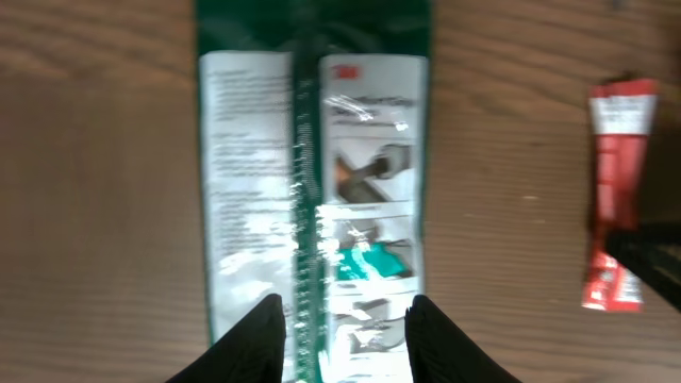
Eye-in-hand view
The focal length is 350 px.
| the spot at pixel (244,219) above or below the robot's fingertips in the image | above |
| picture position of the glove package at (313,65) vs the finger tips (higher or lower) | higher |
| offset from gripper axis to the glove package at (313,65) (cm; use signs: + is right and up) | [-2, 5] |
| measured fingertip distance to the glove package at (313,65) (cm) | 15 |
